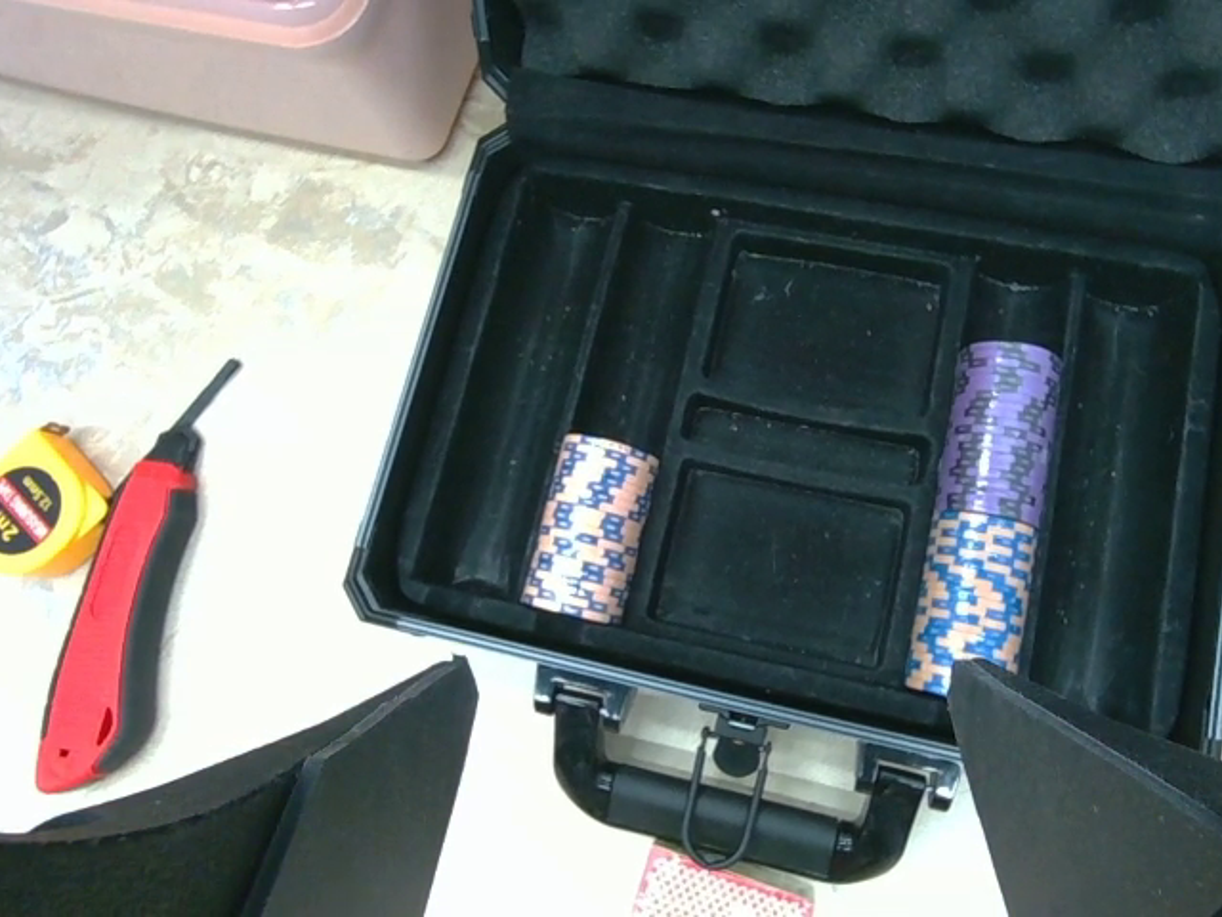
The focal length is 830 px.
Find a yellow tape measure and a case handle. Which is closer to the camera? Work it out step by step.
Yellow tape measure: pixel (39, 505), depth ≈ 36.5 cm
Case handle: pixel (837, 851), depth ≈ 30.8 cm
Compare the depths: 30.8 < 36.5
Closer to the camera: case handle
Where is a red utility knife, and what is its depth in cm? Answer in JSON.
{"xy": [105, 679], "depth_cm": 34.7}
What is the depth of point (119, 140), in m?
0.426
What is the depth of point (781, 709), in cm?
29.0
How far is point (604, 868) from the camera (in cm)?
33.4
